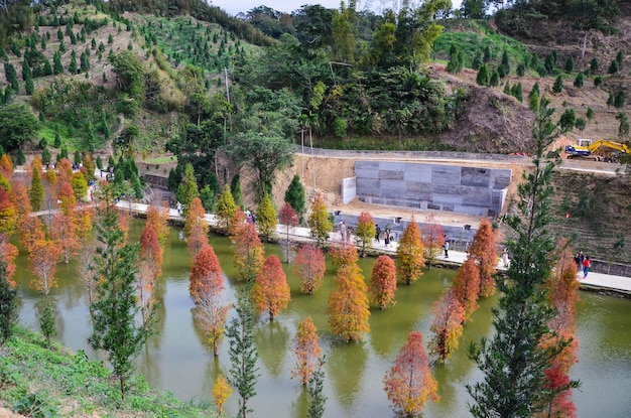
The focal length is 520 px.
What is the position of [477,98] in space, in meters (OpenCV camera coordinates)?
(13.66, -9.36, 43.94)

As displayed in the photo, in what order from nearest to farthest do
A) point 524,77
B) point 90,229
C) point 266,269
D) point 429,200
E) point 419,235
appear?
point 266,269
point 419,235
point 90,229
point 429,200
point 524,77

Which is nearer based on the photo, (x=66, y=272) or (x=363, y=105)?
(x=66, y=272)

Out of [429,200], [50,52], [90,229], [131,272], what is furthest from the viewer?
[50,52]

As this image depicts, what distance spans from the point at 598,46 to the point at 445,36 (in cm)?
1635

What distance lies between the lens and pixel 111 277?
15.5 m

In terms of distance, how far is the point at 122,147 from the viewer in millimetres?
56781

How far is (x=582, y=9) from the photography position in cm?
5703

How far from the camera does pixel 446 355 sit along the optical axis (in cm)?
2059

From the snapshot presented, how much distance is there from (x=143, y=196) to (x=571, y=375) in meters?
35.4

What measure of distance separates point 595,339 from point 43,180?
117 ft

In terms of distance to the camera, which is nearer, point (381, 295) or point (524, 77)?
point (381, 295)

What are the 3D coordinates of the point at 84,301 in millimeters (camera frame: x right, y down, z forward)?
(-11720, 4698, 26359)

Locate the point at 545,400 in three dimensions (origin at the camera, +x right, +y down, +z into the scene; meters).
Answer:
(5.84, 4.86, 13.20)

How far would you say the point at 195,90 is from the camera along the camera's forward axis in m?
66.1

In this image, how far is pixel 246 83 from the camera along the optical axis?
170 ft

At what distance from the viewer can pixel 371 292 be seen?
25000 mm

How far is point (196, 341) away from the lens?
22609mm

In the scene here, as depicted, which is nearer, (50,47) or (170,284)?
(170,284)

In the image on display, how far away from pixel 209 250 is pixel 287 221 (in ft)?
28.9

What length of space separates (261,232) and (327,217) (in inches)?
187

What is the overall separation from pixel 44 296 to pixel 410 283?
1898 centimetres

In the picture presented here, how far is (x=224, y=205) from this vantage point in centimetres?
3406
